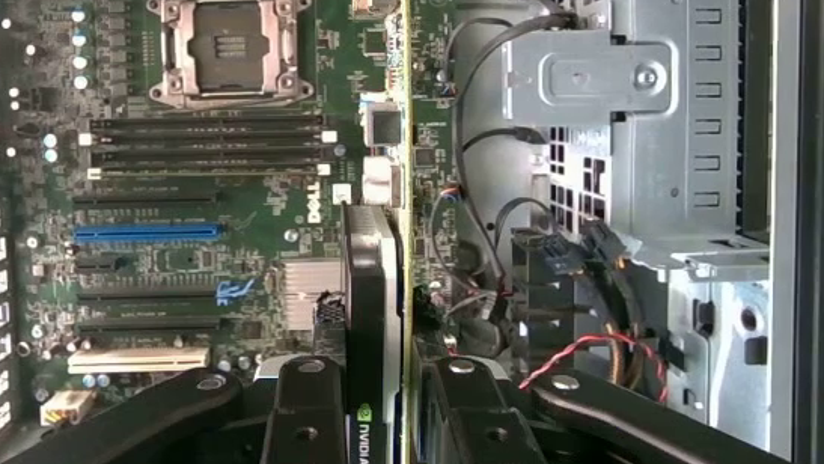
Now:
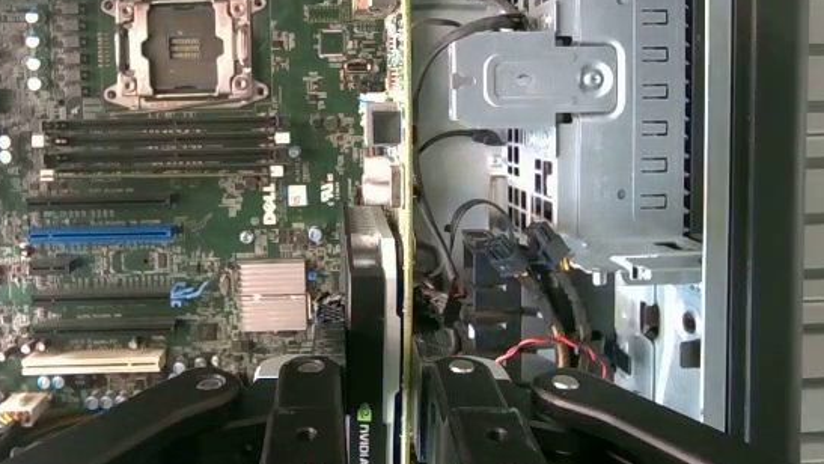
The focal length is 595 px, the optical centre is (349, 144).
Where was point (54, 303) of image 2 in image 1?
[100, 302]
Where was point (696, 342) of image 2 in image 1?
[762, 339]
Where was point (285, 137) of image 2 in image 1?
[331, 136]
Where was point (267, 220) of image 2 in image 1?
[311, 219]
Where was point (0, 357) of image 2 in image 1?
[46, 356]
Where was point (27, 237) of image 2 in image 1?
[73, 235]
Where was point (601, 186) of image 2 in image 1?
[655, 184]
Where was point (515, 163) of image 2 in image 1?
[560, 161]
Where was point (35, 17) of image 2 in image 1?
[81, 16]
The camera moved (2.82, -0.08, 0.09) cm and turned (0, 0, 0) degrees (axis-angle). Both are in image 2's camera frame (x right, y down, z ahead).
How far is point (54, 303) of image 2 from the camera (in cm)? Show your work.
In image 1: (100, 302)
Lens distortion: small
Corrected for the turn = (100, 302) rotated by (0, 0, 0) degrees = (100, 302)
Parallax in x = 100 - 54 = 46 px
Pixels from centre = 100 - 349 = -249 px
Depth = (focal length * move right - pixels from centre * move ahead) / parallax = (595 * 2.82 - (-249) * 0.09) / 46 = (1677.9 - (-22.41)) / 46 = 1700.31 / 46 = 37.0 cm
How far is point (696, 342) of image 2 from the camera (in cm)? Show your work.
In image 1: (762, 339)
Lens distortion: small
Corrected for the turn = (762, 339) rotated by (0, 0, 0) degrees = (762, 339)
Parallax in x = 762 - 696 = 66 px
Pixels from centre = 762 - 349 = 413 px
Depth = (focal length * move right - pixels from centre * move ahead) / parallax = (595 * 2.82 - 413 * 0.09) / 66 = (1677.9 - 37.17) / 66 = 1640.73 / 66 = 24.9 cm
